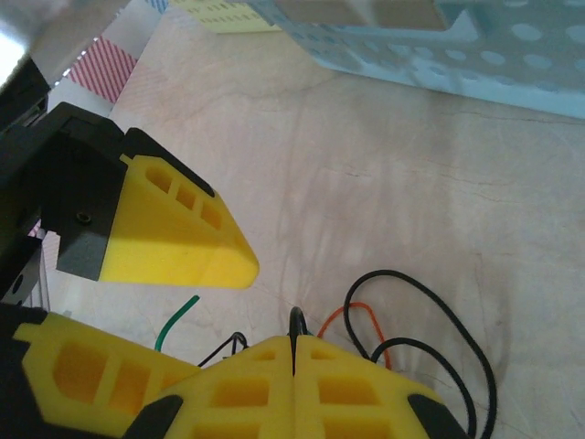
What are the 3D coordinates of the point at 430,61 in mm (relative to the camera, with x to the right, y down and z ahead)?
(60, -67, 149)

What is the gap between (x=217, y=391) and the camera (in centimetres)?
6.9

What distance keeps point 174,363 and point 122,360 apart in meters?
0.01

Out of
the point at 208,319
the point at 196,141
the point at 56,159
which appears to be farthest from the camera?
the point at 196,141

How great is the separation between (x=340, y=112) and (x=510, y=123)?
0.321 feet

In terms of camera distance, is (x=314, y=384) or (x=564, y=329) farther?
(x=564, y=329)

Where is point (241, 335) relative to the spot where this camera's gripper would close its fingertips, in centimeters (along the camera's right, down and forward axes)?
(-3.0, 3.4, 12.5)

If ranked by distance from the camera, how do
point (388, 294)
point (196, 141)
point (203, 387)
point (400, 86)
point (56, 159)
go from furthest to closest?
1. point (196, 141)
2. point (400, 86)
3. point (388, 294)
4. point (56, 159)
5. point (203, 387)

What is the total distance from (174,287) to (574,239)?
254mm

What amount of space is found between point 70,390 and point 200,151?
0.903 ft

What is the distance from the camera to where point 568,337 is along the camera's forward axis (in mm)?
118

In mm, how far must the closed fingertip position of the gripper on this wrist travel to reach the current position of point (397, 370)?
78

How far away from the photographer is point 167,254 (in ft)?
0.44

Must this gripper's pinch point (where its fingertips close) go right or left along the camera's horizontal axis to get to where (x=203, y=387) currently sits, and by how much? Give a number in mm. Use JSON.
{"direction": "left", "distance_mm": 17}

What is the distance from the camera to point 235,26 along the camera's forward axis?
33.5 centimetres

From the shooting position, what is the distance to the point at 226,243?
0.13 meters

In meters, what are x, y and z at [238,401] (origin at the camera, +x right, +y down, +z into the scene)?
(-0.010, 0.037, 0.073)

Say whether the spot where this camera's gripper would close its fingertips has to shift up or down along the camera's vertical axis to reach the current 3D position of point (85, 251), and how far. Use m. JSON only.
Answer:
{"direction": "up", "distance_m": 0.024}

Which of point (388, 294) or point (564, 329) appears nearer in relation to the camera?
point (564, 329)

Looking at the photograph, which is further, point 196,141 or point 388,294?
point 196,141

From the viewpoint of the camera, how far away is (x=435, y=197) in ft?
0.54

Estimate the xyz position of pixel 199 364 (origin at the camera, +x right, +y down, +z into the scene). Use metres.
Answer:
(-0.058, 0.095, 0.236)

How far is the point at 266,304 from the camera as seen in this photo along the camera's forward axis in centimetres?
21.3

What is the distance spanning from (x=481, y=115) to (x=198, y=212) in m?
0.13

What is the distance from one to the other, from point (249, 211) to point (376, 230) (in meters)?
0.10

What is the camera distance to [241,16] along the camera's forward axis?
0.30 metres

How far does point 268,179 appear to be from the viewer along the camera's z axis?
24.9 centimetres
